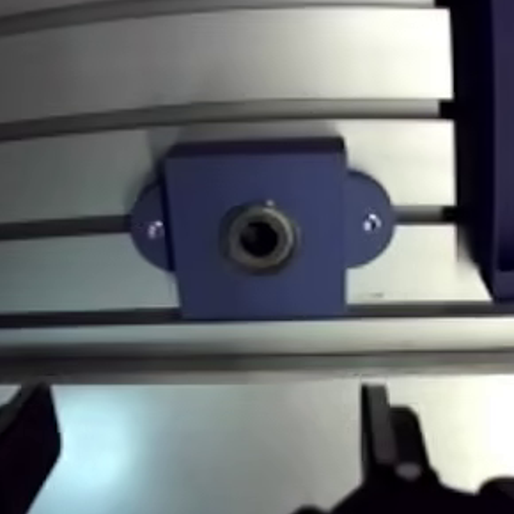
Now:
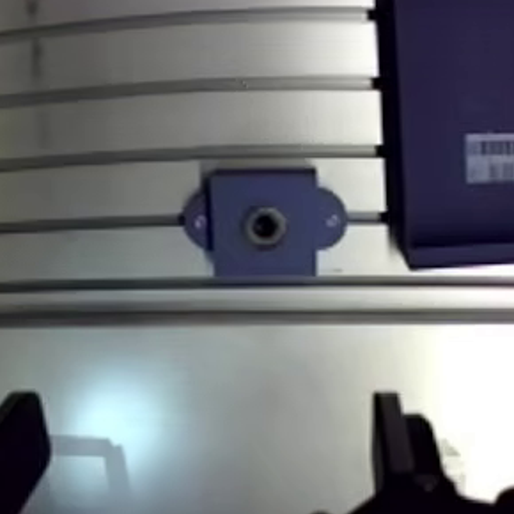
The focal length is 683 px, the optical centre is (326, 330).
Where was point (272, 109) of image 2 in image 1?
[270, 40]
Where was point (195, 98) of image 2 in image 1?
[139, 27]
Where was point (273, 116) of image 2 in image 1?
[273, 52]
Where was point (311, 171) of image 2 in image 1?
[335, 142]
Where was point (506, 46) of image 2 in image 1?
out of view
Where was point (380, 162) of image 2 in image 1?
[448, 127]
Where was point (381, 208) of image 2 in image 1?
[449, 200]
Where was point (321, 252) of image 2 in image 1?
[353, 272]
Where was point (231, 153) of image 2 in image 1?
[203, 115]
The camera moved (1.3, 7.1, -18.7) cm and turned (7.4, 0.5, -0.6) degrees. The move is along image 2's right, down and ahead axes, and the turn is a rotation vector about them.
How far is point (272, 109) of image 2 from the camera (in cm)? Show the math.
In image 1: (270, 40)
Lens distortion: too large to triangulate
Depth ≈ 46.5 cm
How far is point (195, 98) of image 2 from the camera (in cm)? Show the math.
In image 1: (139, 27)
Lens distortion: too large to triangulate
Depth ≈ 46.0 cm
